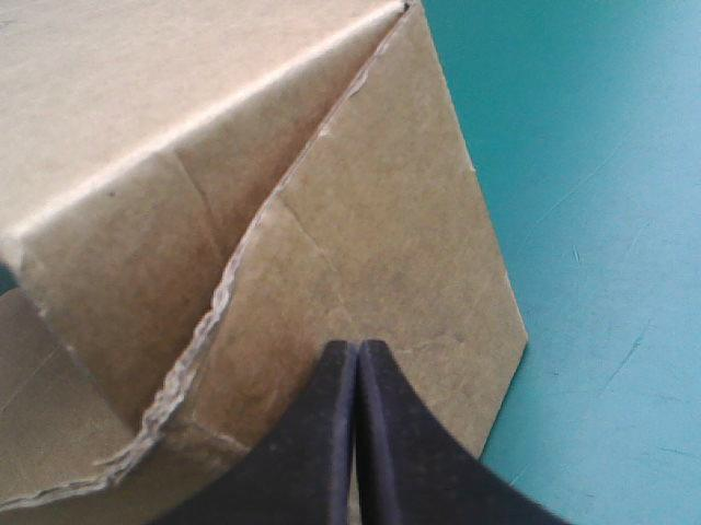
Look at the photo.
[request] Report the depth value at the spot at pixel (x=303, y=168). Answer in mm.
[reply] 105 millimetres
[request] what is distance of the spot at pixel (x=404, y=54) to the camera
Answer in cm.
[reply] 12.4 centimetres
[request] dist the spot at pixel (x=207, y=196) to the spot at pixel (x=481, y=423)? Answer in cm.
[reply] 16.9 centimetres
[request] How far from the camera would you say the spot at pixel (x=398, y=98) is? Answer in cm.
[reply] 12.6 centimetres
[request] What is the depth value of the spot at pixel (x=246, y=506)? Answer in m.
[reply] 0.061 metres
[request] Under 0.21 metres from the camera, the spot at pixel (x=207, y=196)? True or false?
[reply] true
